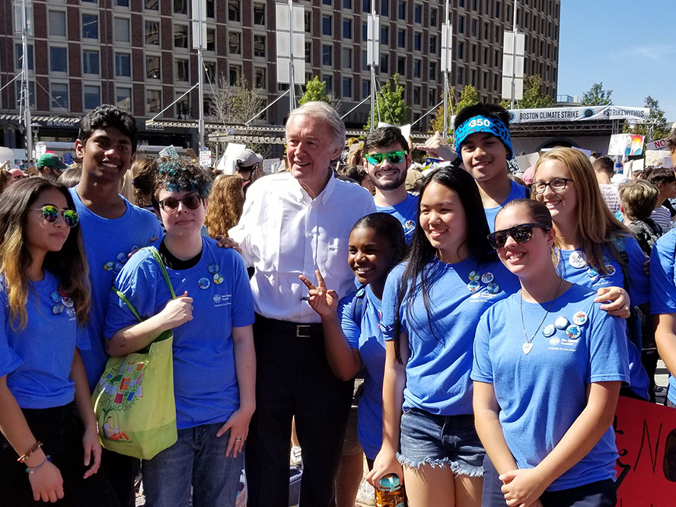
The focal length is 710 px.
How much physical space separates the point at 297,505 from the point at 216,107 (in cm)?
5533

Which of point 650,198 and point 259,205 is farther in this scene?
point 650,198

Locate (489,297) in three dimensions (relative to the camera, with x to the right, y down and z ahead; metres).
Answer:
(0.66, 0.19, 3.05)

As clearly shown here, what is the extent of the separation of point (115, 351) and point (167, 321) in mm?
357

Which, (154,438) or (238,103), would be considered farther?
(238,103)

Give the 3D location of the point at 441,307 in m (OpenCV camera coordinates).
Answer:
(0.46, 0.24, 3.08)

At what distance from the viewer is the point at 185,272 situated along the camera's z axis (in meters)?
3.37

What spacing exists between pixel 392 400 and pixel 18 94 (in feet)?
198

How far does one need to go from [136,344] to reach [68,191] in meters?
0.76

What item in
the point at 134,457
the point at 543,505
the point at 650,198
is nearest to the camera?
the point at 543,505

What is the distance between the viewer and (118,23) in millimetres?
58600

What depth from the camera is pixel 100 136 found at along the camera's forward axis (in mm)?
3523

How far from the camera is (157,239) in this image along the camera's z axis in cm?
359

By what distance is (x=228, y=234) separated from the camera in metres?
4.06

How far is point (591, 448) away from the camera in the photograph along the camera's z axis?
8.54ft

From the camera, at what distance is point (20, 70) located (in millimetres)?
56503

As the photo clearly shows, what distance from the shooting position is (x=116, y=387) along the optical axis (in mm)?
3175

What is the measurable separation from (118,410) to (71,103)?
5969cm

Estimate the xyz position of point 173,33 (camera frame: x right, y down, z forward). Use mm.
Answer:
(-13882, -18561, 60625)

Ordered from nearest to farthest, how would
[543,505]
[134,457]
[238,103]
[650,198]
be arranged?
[543,505] < [134,457] < [650,198] < [238,103]

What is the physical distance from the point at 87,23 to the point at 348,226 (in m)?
60.2

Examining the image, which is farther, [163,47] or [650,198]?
[163,47]

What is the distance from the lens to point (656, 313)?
10.2 feet
